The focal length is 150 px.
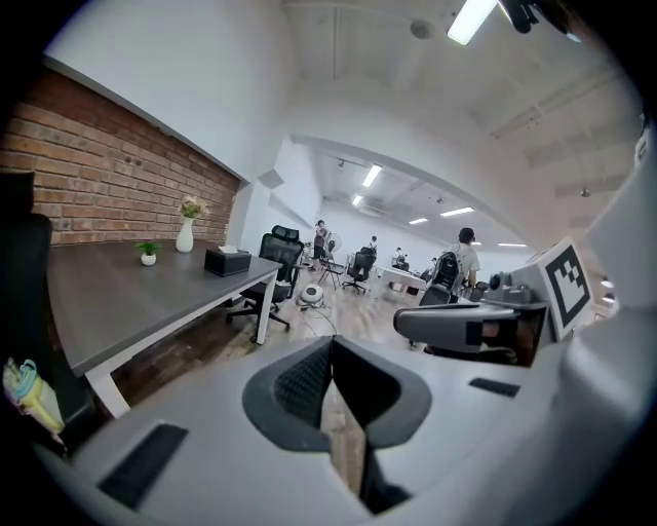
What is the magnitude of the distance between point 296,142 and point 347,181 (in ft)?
10.953

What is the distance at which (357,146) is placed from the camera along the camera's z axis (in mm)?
1428

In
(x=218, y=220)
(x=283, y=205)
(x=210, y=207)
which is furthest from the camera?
(x=283, y=205)

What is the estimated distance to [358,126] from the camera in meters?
1.396

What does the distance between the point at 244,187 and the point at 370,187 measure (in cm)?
426.0

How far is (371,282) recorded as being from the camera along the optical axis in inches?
185.91

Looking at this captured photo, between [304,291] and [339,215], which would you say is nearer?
[304,291]

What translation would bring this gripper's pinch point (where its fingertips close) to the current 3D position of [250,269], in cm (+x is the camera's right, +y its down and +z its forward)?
(-45.7, -2.2, 72.8)

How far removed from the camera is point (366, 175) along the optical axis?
3870 millimetres

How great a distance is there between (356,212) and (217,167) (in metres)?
4.797

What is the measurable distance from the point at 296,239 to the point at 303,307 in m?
0.979

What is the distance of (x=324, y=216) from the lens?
5.369 m

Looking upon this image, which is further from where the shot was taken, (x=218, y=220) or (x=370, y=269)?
(x=370, y=269)

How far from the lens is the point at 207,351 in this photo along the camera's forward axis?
35.76 inches

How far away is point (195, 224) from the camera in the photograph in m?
1.038

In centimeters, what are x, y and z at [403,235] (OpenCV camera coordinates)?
(275.9, -105.0, 532.8)

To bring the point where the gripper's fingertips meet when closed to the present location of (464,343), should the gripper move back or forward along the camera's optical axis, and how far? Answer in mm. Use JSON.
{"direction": "back", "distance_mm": 24}

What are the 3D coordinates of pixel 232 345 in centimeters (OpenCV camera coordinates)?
(-80.2, 67.9, 108.3)

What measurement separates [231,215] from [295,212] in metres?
1.912

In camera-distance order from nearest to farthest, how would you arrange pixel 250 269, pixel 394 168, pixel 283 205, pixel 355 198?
1. pixel 250 269
2. pixel 394 168
3. pixel 283 205
4. pixel 355 198

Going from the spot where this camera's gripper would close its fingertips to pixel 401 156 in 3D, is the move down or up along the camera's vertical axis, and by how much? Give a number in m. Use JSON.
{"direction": "up", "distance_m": 1.256}

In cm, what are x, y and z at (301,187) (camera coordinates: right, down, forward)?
(-60.0, -167.0, 313.5)

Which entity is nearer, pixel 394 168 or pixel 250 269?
pixel 250 269

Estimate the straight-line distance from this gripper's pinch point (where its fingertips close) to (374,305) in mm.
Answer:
3312

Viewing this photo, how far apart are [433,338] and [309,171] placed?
12.999ft

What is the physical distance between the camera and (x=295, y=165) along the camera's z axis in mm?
2411

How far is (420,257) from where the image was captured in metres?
5.373
